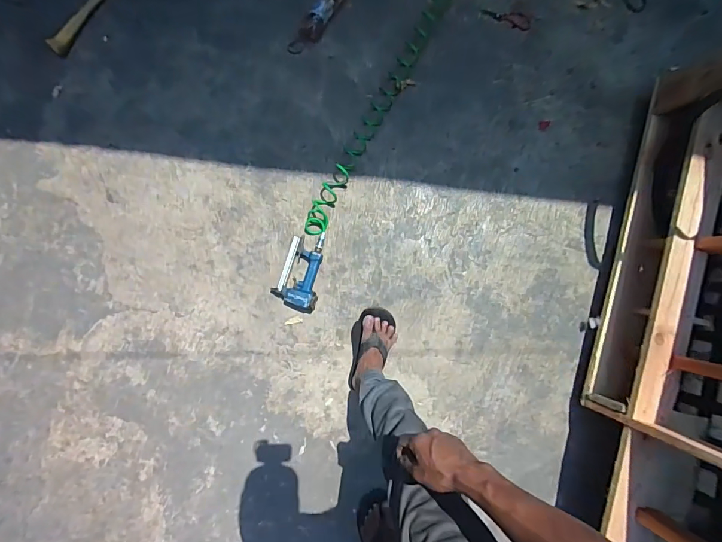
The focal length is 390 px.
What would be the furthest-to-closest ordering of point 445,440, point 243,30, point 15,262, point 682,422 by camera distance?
point 243,30 > point 15,262 > point 682,422 > point 445,440

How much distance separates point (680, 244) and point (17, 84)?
200.5cm

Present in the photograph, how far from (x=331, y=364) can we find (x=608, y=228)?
0.92 metres

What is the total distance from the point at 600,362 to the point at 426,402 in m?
0.49

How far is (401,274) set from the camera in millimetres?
1174

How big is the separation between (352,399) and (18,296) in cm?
105.7

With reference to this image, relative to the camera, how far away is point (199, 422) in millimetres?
1119

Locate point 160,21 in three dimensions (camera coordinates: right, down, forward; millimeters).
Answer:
(-683, -845, 1272)

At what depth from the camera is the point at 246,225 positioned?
1183 millimetres

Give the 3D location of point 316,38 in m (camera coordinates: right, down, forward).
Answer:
(-0.143, -0.733, 1.208)

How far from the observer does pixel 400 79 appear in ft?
3.96

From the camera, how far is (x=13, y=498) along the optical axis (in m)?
1.08

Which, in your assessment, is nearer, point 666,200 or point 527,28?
point 666,200

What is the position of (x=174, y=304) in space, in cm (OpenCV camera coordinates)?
(-56.9, 10.3, 115.4)

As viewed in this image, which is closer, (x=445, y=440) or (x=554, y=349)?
(x=445, y=440)

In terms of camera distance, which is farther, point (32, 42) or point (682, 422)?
point (32, 42)

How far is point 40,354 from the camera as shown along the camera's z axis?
43.46 inches

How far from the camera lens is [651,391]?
39.31 inches

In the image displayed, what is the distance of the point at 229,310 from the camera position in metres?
1.16

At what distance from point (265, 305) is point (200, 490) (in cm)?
55.7

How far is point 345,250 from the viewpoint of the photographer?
1185mm

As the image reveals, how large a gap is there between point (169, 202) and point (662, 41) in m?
1.58

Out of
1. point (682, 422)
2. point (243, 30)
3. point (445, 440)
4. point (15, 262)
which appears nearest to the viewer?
point (445, 440)
